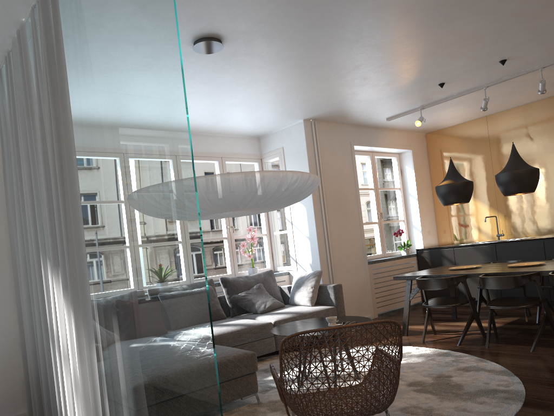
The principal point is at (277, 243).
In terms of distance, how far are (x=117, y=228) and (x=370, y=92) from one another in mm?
3932

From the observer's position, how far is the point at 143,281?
7.38ft

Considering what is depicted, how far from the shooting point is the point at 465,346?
4593mm

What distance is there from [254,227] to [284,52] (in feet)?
169

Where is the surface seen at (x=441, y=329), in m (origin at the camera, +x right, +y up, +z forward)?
(1.91, -0.99, 5.55)

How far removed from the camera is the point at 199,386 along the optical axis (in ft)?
6.31

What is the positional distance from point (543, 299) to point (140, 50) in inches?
154

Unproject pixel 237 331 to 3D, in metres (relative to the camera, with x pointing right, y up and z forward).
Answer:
(-0.39, -0.85, 4.65)

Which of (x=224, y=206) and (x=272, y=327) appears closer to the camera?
(x=224, y=206)

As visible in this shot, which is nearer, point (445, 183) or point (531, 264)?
point (531, 264)

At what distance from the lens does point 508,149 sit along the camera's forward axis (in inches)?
279

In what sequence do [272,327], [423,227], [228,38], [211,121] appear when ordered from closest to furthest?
1. [228,38]
2. [272,327]
3. [211,121]
4. [423,227]

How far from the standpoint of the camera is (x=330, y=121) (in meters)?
6.51

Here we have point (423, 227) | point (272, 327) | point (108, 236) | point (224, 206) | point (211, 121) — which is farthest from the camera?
point (423, 227)

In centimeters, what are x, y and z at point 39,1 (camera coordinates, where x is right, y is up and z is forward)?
(-136, 139, 274)

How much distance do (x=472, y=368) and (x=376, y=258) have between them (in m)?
3.63

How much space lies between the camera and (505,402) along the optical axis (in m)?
3.03

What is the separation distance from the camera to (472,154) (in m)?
7.50

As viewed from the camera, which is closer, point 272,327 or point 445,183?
point 272,327

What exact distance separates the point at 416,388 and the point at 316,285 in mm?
2293

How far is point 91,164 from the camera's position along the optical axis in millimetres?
2637

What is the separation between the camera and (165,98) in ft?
6.39

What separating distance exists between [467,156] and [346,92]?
315cm
